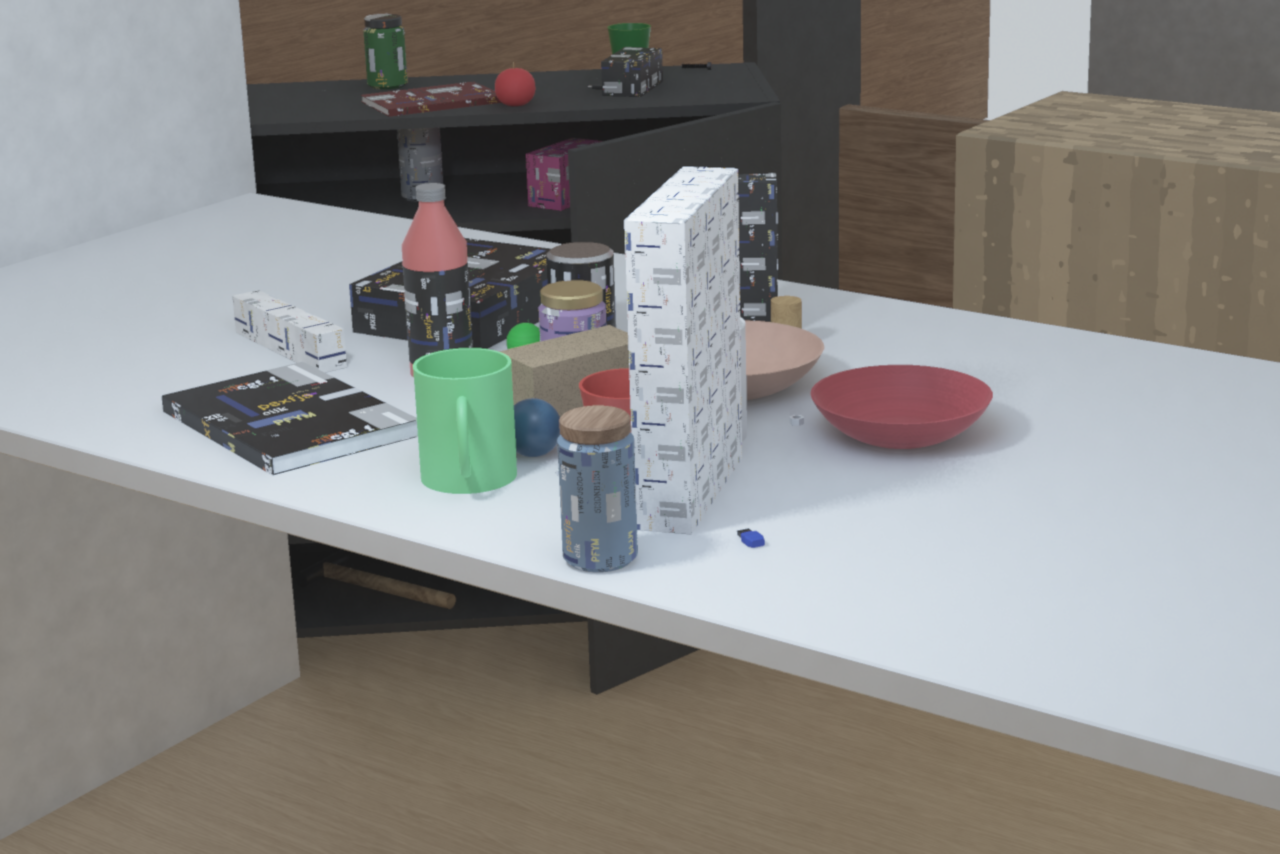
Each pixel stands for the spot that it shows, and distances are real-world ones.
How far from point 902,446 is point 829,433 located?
0.093m

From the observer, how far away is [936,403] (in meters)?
2.215

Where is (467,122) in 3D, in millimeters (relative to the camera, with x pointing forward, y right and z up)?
(3328, -258, 456)

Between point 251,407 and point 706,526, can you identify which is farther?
point 251,407

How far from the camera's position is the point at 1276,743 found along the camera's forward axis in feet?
5.139

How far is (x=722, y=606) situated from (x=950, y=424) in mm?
389

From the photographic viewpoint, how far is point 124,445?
7.257 feet

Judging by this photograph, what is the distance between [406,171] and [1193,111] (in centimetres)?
120.9

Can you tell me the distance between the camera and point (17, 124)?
283.0 cm

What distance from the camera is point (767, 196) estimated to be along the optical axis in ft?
7.903

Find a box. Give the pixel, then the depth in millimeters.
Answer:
(684,346), 1894 millimeters

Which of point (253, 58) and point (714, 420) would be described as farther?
point (253, 58)

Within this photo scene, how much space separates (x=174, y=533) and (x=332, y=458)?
3.608ft

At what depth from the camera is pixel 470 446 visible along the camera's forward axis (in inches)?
80.53

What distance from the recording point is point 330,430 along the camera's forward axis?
2.181m

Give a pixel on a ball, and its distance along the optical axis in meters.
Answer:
[535,427], 2.113 meters

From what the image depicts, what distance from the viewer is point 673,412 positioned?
191.8 centimetres

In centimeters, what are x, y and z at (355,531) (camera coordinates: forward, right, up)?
(200.4, -25.7, -9.4)

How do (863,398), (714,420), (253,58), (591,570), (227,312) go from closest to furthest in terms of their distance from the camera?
1. (591,570)
2. (714,420)
3. (863,398)
4. (227,312)
5. (253,58)
